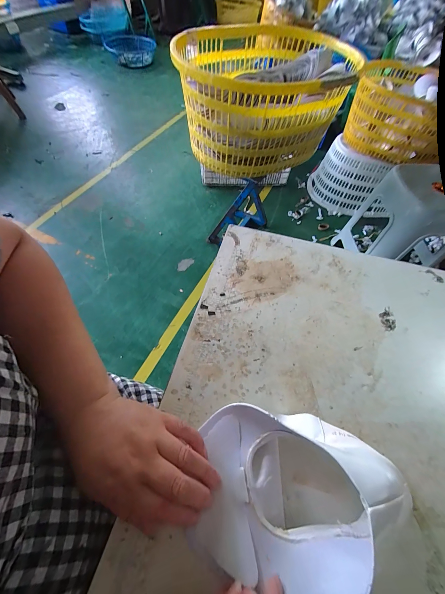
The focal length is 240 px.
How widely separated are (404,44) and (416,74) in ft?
3.400

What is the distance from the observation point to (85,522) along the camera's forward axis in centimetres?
20.1

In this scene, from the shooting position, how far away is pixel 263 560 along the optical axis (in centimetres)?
19.1

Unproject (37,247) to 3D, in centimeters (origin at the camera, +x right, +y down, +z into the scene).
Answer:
(-20.5, -5.5, 26.5)

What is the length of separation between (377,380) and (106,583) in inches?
12.74

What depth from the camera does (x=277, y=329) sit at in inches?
12.41

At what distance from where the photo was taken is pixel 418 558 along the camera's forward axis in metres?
0.207

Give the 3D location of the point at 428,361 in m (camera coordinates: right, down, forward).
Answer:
(0.254, 0.080, 0.295)

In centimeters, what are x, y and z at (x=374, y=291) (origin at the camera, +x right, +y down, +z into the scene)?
(22.0, -0.8, 34.5)

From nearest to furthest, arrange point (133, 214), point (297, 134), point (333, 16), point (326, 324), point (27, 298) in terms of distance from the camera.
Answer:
1. point (27, 298)
2. point (326, 324)
3. point (297, 134)
4. point (133, 214)
5. point (333, 16)

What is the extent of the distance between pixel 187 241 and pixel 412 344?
1172 millimetres

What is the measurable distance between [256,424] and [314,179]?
1640 mm

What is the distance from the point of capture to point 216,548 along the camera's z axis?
0.667ft

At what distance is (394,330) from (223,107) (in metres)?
0.691

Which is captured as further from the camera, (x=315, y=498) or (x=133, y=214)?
(x=133, y=214)

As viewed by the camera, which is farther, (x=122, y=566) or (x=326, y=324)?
(x=326, y=324)

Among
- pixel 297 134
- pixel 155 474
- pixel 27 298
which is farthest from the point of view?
pixel 297 134

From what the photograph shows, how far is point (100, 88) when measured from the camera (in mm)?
1877

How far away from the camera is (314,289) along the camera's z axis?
0.346 metres

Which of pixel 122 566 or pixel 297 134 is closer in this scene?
pixel 122 566

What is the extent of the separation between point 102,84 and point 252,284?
2472 mm

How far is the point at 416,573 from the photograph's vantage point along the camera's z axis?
0.664 ft

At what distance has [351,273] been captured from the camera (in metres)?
0.362
